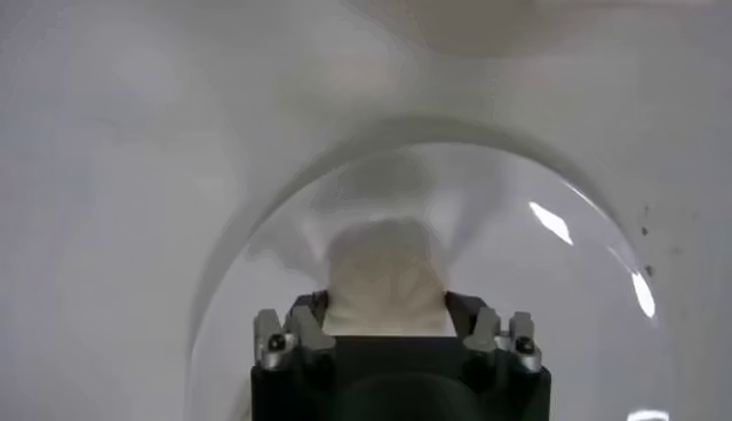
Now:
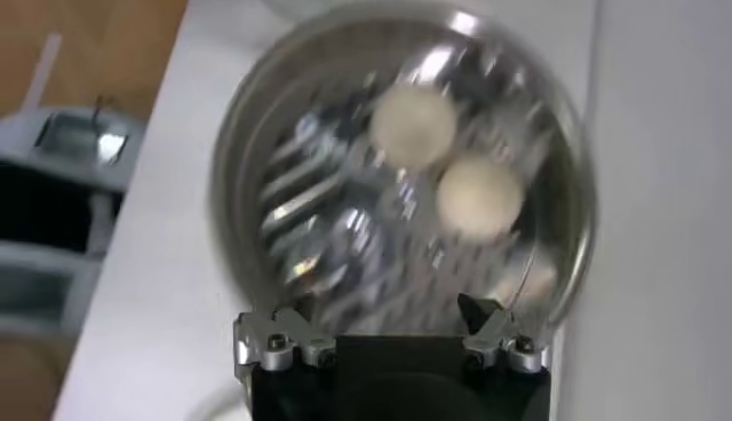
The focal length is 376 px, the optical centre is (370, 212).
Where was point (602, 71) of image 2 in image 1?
out of view
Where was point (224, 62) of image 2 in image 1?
out of view
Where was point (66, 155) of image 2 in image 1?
out of view
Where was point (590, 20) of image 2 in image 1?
out of view
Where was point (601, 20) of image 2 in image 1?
out of view
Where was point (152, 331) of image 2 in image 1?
[115, 128]
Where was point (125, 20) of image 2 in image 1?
out of view
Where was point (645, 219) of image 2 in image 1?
out of view
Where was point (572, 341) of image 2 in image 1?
out of view
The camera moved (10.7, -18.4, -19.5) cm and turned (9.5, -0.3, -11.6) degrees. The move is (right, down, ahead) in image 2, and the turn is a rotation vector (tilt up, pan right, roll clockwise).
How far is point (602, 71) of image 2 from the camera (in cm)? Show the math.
Match in image 1: out of view, so can't triangulate
Estimated depth: about 55.4 cm
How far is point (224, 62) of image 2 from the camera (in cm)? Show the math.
Match in image 1: out of view, so can't triangulate
Estimated depth: about 49.5 cm
